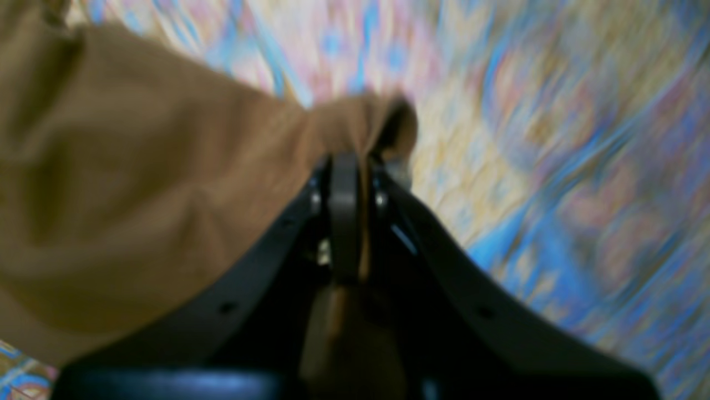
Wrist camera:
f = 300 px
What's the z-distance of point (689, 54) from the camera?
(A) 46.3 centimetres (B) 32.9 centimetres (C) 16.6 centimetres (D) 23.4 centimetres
D
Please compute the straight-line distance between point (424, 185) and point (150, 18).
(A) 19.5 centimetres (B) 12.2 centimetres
A
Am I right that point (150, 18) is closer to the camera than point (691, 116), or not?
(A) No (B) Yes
B
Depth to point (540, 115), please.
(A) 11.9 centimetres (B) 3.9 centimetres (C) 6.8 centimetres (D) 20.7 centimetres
D
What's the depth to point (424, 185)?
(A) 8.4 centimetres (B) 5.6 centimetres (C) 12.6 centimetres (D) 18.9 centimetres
D
